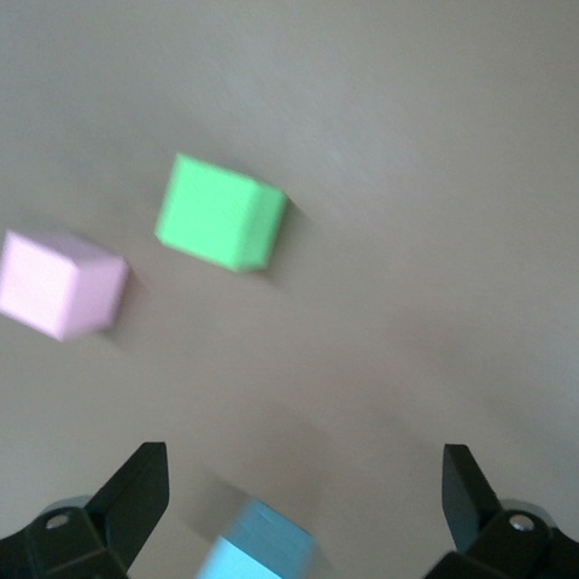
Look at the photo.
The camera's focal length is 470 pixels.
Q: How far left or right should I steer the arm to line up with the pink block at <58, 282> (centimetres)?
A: left: 19.7
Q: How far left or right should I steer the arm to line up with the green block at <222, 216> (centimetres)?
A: left: 6.6
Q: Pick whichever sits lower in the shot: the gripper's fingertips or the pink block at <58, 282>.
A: the gripper's fingertips
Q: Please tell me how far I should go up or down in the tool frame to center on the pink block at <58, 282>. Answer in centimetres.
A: up: 5.5
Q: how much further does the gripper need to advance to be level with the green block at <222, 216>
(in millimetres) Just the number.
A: 164
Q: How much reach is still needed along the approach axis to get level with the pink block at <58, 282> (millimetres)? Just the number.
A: 189
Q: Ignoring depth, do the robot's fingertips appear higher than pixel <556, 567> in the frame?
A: yes
